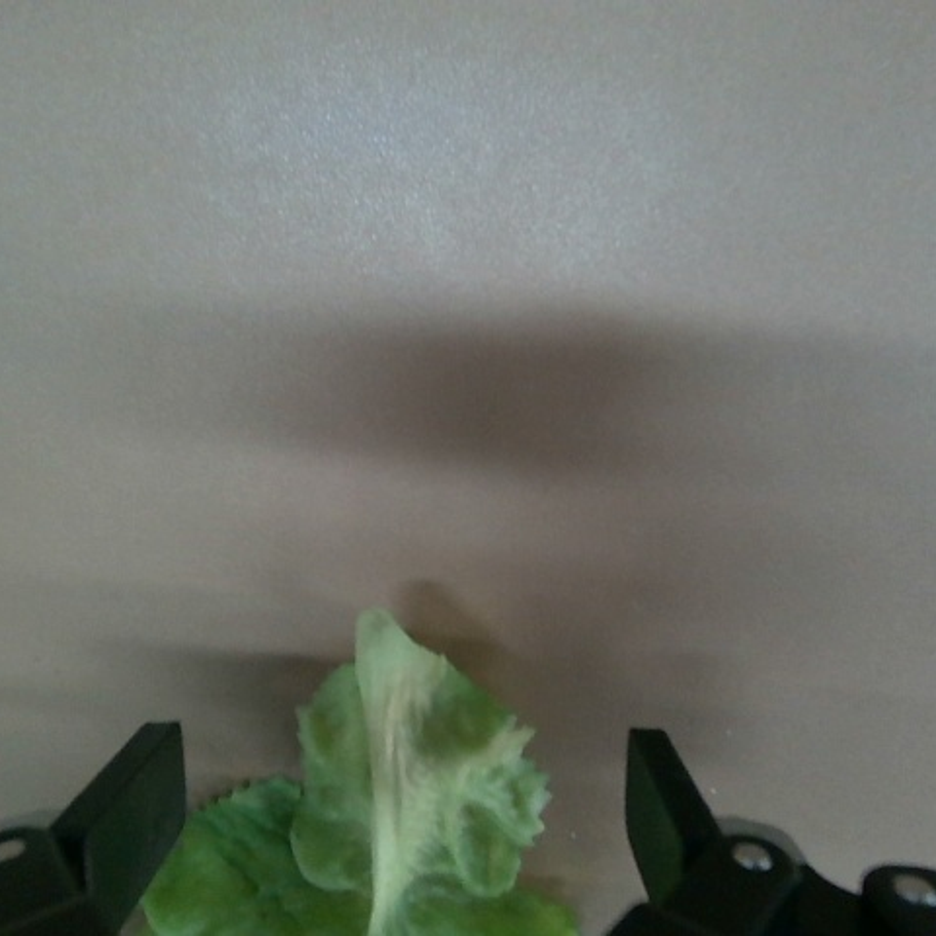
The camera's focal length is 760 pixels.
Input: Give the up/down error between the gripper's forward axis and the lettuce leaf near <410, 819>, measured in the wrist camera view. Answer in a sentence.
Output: In the end effector frame, the vertical misalignment between the approach axis and the lettuce leaf near <410, 819> is 1.9 cm down.
